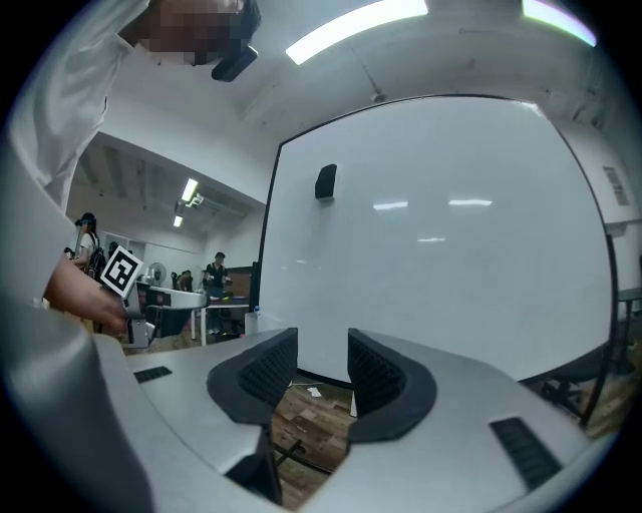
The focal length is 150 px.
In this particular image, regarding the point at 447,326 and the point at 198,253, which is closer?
the point at 447,326

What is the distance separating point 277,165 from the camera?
589 mm

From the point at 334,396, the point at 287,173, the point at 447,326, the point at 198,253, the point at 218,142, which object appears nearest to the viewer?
the point at 447,326

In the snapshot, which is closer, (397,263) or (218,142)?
(397,263)

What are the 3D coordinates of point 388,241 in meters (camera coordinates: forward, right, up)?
(0.320, 0.149, 0.029)

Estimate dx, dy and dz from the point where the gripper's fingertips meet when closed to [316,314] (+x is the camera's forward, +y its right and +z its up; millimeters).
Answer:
(263, -7, -97)

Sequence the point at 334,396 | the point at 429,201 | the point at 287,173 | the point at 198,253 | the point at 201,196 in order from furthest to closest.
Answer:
the point at 198,253, the point at 201,196, the point at 334,396, the point at 287,173, the point at 429,201

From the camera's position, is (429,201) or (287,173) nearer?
(429,201)

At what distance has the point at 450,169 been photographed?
26.9 centimetres

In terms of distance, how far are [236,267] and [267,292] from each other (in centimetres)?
349.0

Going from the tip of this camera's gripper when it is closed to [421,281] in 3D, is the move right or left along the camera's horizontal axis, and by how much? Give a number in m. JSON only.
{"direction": "right", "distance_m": 0.210}

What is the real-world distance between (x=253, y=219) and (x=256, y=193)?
1618mm

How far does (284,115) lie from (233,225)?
10.554 ft

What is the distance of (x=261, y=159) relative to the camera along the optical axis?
1.933m

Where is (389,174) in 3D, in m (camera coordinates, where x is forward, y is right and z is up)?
(0.346, 0.175, 0.208)

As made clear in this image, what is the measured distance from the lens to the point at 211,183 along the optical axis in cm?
153.2

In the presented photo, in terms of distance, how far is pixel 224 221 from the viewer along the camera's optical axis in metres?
4.341

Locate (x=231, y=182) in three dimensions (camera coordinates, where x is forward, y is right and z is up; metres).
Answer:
(1.621, -1.129, 0.903)

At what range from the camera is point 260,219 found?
3.154 metres

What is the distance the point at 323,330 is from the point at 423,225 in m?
0.336

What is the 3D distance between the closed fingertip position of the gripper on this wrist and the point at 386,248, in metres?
0.270

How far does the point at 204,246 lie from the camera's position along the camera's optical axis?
5.036m

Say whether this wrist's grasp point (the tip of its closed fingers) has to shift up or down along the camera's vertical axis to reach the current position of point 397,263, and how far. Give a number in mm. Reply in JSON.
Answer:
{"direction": "up", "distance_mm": 36}

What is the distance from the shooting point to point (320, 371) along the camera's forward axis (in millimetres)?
332

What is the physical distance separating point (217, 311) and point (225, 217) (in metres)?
2.942

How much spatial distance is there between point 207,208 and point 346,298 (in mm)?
5057

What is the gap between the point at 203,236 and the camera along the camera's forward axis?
4994mm
